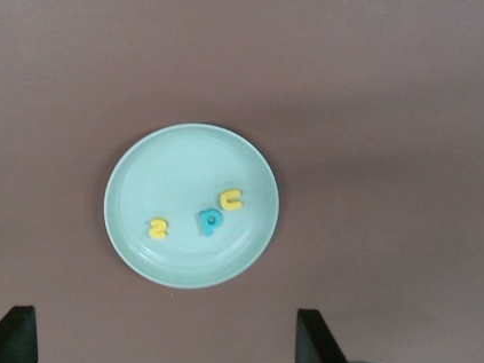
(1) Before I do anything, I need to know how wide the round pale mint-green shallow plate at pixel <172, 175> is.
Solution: Approximately 7.8 in
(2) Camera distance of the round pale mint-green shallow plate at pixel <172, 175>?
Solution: Approximately 20.1 in
